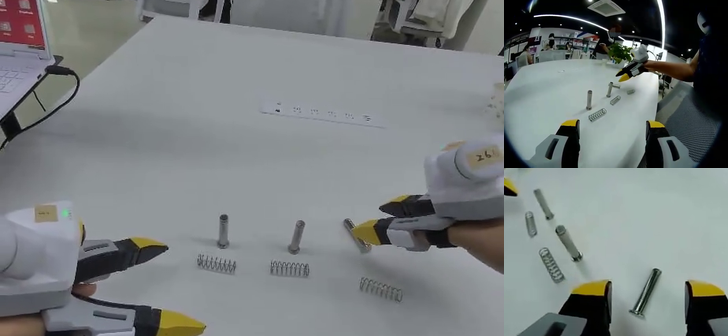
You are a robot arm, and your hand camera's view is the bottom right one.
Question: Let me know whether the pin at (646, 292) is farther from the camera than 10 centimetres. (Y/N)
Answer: Y

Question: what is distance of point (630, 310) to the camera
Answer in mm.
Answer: 163 millimetres

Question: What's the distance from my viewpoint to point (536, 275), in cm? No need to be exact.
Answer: 20 centimetres

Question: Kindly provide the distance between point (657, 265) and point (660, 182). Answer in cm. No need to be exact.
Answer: 18 centimetres

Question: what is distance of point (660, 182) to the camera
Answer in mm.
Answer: 271 millimetres

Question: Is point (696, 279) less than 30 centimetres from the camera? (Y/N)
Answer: Y

